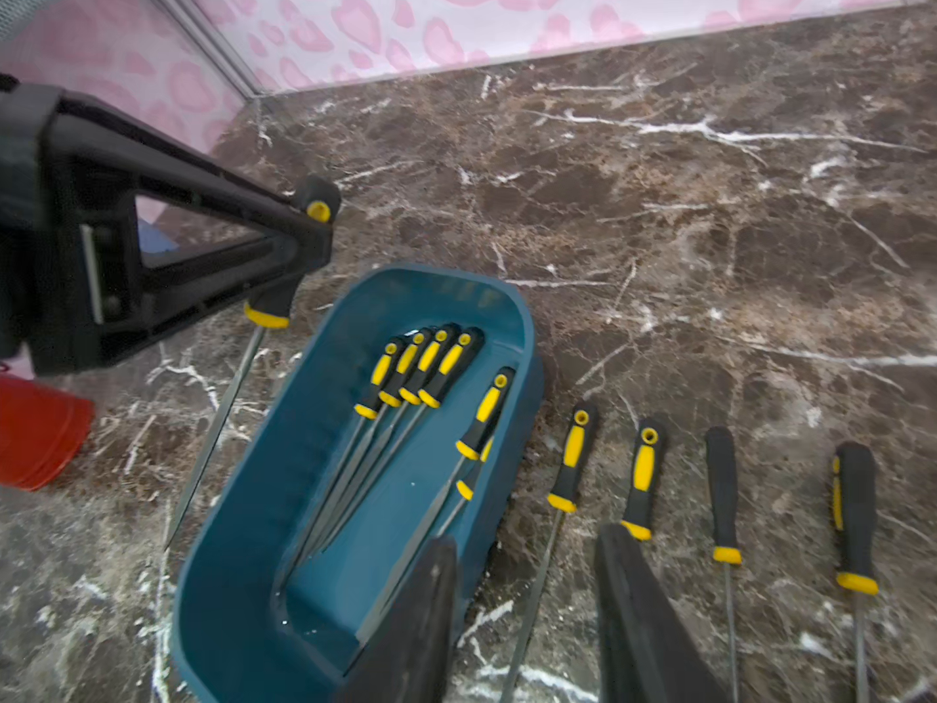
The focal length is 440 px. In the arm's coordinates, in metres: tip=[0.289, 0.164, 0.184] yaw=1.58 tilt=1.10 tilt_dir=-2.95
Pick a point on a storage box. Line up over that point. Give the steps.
Storage box: pixel (294, 453)
Where the gripper would land: (625, 609)
Offset right in the picture ~ -0.208 m
Offset up in the picture ~ 0.084 m
Picture right, in the arm's axes = (cos(yaw), sin(yaw)) = (cos(1.58), sin(1.58)) = (-0.009, 1.000)
Picture up, in the arm's axes = (-sin(yaw), cos(yaw)) = (-1.000, -0.009)
Move = offset right * picture right + offset up * picture up = -0.208 * (-0.009, 1.000) + 0.084 * (-1.000, -0.009) = (-0.082, -0.209) m
Target = tip + move = (0.289, 0.164) + (-0.082, -0.209) = (0.207, -0.045) m
Distance to move = sqrt((-0.082)**2 + (-0.209)**2) = 0.225 m
Lined up before moving (within 0.02 m)? 0.225 >= 0.02, so no
